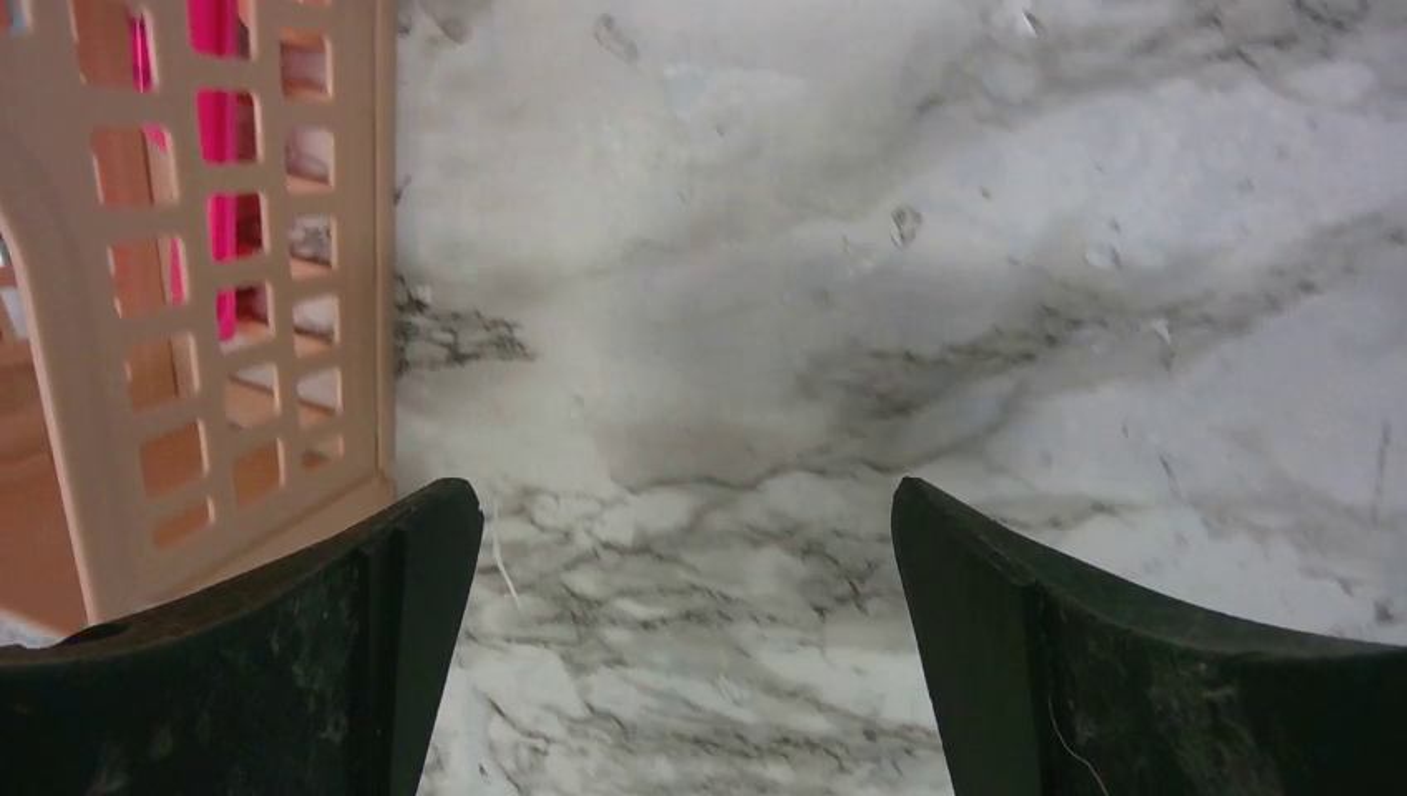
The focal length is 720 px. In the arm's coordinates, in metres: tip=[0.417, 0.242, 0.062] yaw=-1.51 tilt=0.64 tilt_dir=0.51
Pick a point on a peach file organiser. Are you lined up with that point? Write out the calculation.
Peach file organiser: at (198, 410)
Going straight down, the gripper lands at: (740, 426)
Gap right in the picture ≈ -0.104 m
Gap up in the picture ≈ 0.015 m
Picture right, in the arm's axes = (cos(yaw), sin(yaw)) = (cos(-1.51), sin(-1.51)) = (0.061, -0.998)
Picture up, in the arm's axes = (-sin(yaw), cos(yaw)) = (0.998, 0.061)
Move = gap right × picture right + gap up × picture up = -0.104 × (0.061, -0.998) + 0.015 × (0.998, 0.061) = (0.009, 0.105) m
Target = tip + move = (0.417, 0.242) + (0.009, 0.105) = (0.426, 0.347) m
Length of the move = √(0.009² + 0.105²) = 0.105 m
Lined up (within 0.02 m)? 0.105 ≥ 0.02, so no
